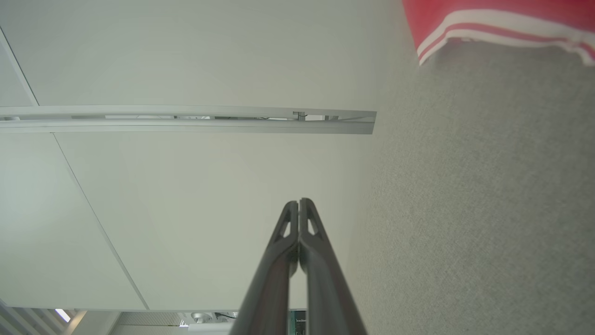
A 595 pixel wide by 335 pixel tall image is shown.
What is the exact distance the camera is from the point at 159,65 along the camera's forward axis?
0.614m

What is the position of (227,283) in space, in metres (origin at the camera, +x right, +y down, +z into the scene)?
(-0.315, 0.439, 1.031)

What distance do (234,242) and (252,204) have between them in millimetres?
201

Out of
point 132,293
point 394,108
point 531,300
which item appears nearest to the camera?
point 531,300

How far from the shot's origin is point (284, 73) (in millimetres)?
619

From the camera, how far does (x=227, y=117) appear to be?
696 mm

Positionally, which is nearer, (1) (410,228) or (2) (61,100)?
(1) (410,228)

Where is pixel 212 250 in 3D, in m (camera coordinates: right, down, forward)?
(-0.347, 0.260, 0.932)

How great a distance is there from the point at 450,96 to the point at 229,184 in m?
0.700

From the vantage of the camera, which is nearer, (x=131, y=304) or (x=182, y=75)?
(x=182, y=75)

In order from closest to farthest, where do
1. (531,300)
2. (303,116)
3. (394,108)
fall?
(531,300) < (394,108) < (303,116)

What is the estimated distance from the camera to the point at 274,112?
67.2 cm

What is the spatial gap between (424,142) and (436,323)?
6.85 inches

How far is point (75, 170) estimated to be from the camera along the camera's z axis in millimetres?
764

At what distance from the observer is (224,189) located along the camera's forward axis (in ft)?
2.612

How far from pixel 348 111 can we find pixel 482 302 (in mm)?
584

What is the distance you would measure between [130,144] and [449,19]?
851mm

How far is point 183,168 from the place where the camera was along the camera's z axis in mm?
758

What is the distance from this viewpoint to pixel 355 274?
1.453 ft

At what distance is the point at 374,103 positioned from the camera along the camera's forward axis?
0.643 m

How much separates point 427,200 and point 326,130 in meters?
0.500

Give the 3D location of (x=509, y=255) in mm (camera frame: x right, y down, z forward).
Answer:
(134, 43, 139)

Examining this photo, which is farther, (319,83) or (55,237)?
(55,237)
